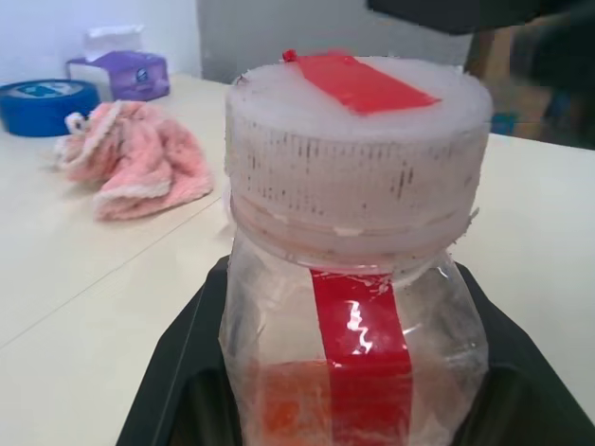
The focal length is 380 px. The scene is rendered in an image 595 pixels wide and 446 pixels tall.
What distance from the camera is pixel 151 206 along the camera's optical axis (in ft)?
1.055

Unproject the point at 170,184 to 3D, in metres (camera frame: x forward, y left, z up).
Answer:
(0.343, 0.117, 0.036)

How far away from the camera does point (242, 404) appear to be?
2.43 inches

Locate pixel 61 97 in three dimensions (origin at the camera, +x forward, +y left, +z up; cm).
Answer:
(47.1, 30.1, 16.1)

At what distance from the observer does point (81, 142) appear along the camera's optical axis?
349mm

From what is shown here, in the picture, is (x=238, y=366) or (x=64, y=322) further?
(x=64, y=322)

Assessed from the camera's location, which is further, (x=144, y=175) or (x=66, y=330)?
(x=144, y=175)

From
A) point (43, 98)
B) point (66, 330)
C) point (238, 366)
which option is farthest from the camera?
point (43, 98)

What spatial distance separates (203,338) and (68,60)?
27.04 inches

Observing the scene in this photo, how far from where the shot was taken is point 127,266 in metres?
0.274

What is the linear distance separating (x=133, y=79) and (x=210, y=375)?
2.082 feet

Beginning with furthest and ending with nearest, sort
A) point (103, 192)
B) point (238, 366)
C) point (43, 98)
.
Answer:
point (43, 98)
point (103, 192)
point (238, 366)

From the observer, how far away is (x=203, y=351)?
62 mm

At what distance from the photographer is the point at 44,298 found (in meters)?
0.242

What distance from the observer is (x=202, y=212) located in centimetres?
34.0

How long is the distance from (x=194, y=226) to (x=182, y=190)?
4.4 centimetres

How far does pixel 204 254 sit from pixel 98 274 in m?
0.075

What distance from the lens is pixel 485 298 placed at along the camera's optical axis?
0.237 ft

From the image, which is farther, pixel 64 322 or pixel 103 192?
pixel 103 192

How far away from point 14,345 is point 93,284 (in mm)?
57

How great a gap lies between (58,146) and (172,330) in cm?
42.2

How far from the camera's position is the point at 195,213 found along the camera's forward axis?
0.338 m

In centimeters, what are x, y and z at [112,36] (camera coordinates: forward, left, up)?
(57.5, 28.7, 29.0)
